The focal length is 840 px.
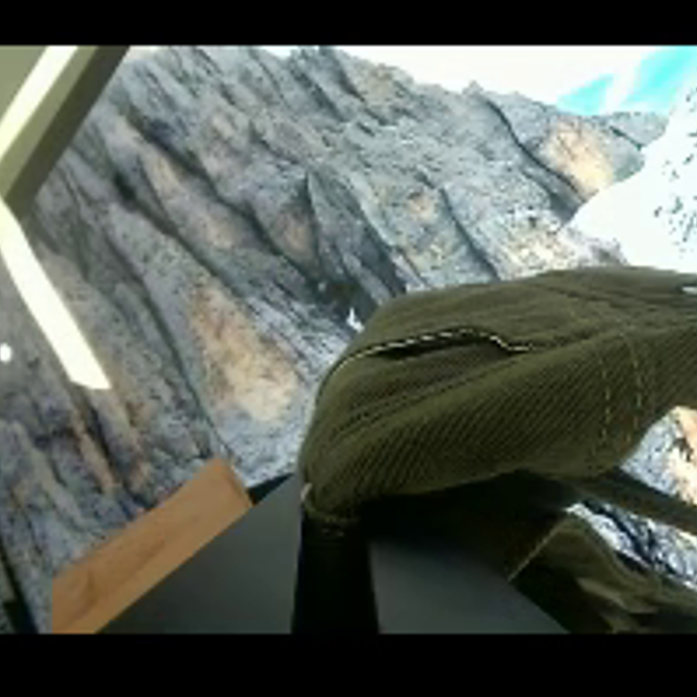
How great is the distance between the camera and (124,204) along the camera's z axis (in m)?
0.823

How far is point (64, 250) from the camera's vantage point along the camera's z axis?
2.878 feet

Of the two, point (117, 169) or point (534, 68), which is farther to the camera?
point (117, 169)

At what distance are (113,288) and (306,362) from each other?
26.3cm

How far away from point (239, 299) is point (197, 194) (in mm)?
117

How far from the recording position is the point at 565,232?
54.3 cm

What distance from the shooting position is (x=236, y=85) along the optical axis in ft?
2.437

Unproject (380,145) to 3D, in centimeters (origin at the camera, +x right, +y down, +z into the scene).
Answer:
(2.4, -15.4, 63.9)

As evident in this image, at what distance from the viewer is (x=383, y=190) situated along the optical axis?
634 mm

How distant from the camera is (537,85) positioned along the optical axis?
1.851 feet

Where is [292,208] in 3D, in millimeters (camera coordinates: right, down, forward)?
(-46, -115, 687)

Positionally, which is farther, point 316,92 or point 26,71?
point 26,71

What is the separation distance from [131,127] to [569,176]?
18.51 inches

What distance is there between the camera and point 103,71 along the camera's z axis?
870 mm

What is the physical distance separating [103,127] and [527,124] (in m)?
0.480

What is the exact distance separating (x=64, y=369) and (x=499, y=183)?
50.0 cm

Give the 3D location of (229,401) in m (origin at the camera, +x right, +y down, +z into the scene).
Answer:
(-0.101, 0.044, 0.707)

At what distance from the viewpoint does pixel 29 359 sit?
2.938ft

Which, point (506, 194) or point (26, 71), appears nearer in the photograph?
point (506, 194)

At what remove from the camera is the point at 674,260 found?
500 millimetres

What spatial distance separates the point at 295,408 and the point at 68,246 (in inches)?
14.39
